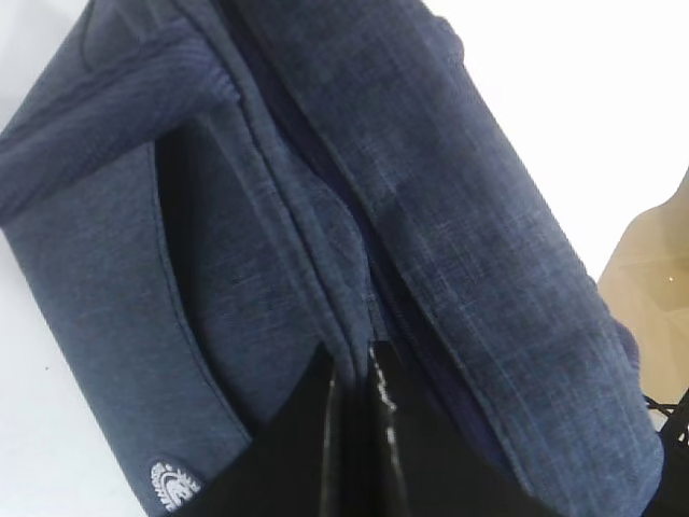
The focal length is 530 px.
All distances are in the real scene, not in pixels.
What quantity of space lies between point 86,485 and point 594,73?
0.44 m

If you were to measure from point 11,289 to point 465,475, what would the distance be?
27.0 cm

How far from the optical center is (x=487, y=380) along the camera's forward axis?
0.402 ft

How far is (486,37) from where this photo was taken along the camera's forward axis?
378mm

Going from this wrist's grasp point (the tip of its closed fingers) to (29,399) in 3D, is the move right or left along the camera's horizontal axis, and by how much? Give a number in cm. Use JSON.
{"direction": "left", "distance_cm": 15.9}

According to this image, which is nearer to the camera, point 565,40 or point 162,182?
point 162,182

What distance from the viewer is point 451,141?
120mm

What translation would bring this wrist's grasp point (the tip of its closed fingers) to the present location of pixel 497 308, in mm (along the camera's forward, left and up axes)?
(2, -33, 16)

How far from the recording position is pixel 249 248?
0.12 meters

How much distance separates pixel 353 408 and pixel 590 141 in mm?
382

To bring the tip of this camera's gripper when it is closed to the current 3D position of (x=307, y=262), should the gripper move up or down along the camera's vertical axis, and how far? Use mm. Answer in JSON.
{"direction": "up", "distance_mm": 27}

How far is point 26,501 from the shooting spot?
0.26 meters

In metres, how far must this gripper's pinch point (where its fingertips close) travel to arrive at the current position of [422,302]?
0.02

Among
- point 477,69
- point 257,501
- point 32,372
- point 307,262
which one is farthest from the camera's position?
point 477,69

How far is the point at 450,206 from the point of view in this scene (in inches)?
4.74

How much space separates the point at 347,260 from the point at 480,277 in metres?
0.03

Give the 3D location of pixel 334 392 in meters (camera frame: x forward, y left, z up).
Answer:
(0.096, 0.002, -0.027)

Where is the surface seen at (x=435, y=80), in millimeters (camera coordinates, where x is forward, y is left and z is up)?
(118, -20, 36)

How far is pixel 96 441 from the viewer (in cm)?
27.5

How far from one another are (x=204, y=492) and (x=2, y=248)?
0.820 feet

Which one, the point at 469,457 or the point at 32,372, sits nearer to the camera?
the point at 469,457

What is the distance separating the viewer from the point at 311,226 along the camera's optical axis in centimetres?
11.2

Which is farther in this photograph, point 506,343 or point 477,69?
point 477,69

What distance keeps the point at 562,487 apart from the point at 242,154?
0.11 m

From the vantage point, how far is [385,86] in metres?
0.12

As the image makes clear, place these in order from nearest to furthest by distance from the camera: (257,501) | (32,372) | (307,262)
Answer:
(257,501) → (307,262) → (32,372)

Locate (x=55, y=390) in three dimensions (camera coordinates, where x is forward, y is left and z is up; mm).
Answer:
(270, 146, -75)
